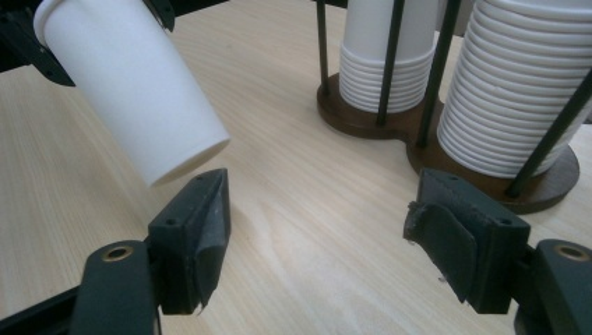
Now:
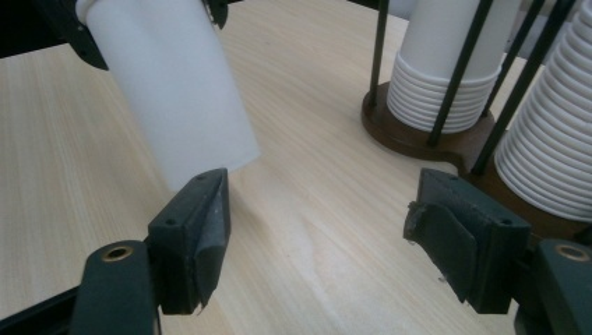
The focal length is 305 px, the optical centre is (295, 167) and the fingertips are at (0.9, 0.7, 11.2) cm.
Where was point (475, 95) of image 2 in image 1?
[412, 74]
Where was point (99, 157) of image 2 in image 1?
[67, 167]
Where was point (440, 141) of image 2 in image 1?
[387, 120]
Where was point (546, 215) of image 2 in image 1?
[480, 176]
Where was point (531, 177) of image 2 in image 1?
[464, 143]
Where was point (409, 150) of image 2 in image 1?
[361, 131]
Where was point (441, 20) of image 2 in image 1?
[372, 6]
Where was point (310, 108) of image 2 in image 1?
[269, 102]
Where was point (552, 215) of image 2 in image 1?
[485, 175]
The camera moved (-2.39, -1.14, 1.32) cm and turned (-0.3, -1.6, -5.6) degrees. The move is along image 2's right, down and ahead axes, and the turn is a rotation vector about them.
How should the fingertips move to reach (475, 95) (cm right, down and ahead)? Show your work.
In image 1: (412, 74)
Lens distortion: small
Corrected for the turn = (412, 74) rotated by (0.3, 1.6, 5.6) degrees = (431, 84)
Shift in x = 431 − 475 = -44 px
Pixels from centre = 431 − 295 = 136 px
Depth = (focal length × move right − pixels from centre × move ahead) ÷ shift = (305 × (-2.39) − 136 × 1.32) ÷ (-44) = (-728.95 − 179.52) ÷ (-44) = -908.47 ÷ (-44) = 20.6 cm
Right of the camera = (x − centre x) × depth ÷ focal length = (475 − 295) × 20.6 ÷ 305 = 12.2 cm
Down from the camera = (y − centre y) × depth ÷ focal length = (95 − 167) × 20.6 ÷ 305 = -4.9 cm
Offset = (right, down, depth) − fingertips = (12.2, -4.9, 20.6) − (0.9, 0.7, 11.2) = (11.3, -5.6, 9.4) cm
Would closing now pinch that exact spot? no
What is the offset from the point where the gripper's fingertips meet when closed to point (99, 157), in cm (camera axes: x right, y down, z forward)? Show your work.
In image 1: (67, 167)
Lens distortion: small
Corrected for the turn = (67, 167) rotated by (0.3, 1.6, 5.6) degrees = (81, 144)
Shift in x = 81 − 99 = -18 px
Pixels from centre = 81 − 295 = -214 px
Depth = (focal length × move right − pixels from centre × move ahead) ÷ shift = (305 × (-2.39) − (-214) × 1.32) ÷ (-18) = (-728.95 − (-282.48)) ÷ (-18) = -446.47 ÷ (-18) = 24.8 cm
Right of the camera ≈ -16.1 cm
Down from the camera ≈ -0.9 cm
Offset = (right, down, depth) − fingertips = (-16.1, -0.9, 24.8) − (0.9, 0.7, 11.2) = (-17.0, -1.6, 13.6) cm
Would closing now pinch that exact spot? no
